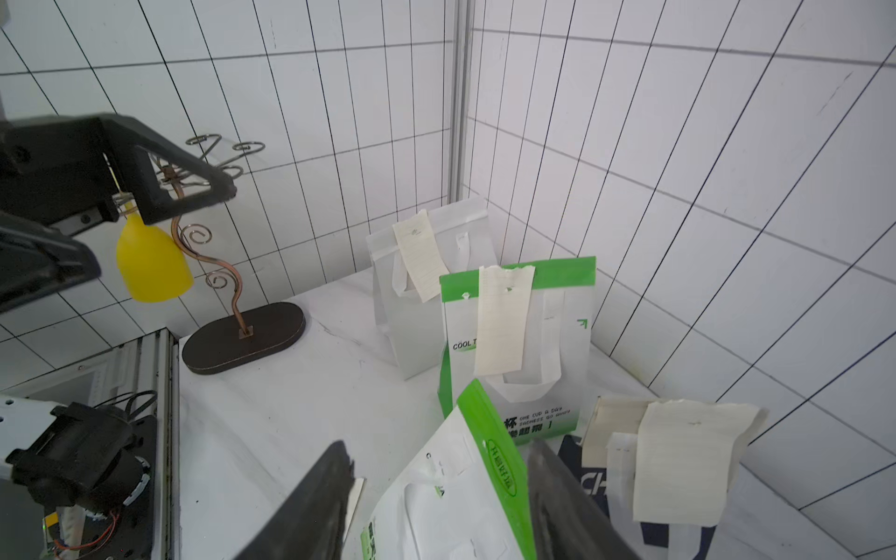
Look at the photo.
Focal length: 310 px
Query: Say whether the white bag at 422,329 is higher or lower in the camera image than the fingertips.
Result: higher
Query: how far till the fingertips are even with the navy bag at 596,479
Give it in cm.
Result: roughly 13.0 cm
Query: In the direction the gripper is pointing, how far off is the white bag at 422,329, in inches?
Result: roughly 15.2 in
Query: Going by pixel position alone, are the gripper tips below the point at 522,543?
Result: no
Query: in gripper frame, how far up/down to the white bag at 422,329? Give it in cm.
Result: 22.6 cm down
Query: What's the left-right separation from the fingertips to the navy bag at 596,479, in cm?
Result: 15.5 cm to the right
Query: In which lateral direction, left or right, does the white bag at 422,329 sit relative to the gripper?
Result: left
